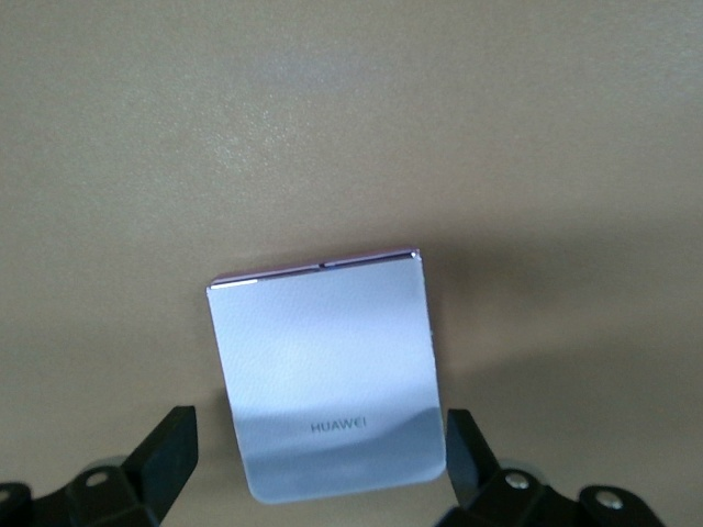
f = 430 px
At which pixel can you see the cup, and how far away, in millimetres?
I don't see the cup anywhere in the frame.
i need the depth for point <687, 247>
153 mm
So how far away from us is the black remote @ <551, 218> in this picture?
I can't spot any black remote.
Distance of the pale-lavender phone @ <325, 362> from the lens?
142 mm
